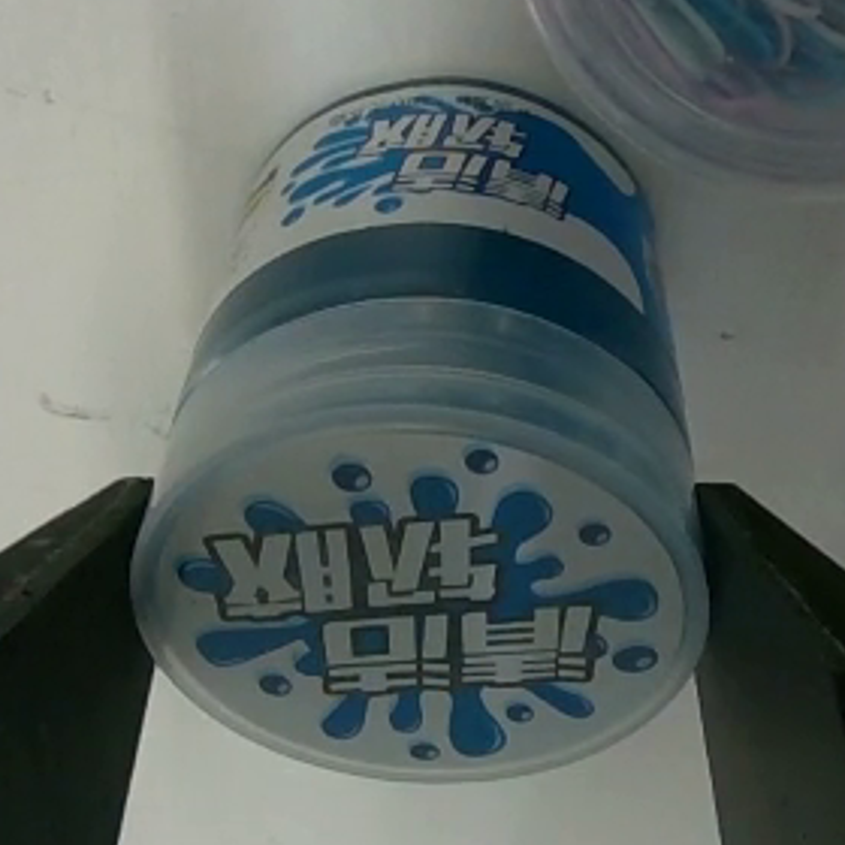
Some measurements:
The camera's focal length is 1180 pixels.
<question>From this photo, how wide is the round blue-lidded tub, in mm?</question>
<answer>57 mm</answer>
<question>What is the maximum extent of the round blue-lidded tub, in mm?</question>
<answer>89 mm</answer>
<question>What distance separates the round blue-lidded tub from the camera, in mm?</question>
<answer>123 mm</answer>
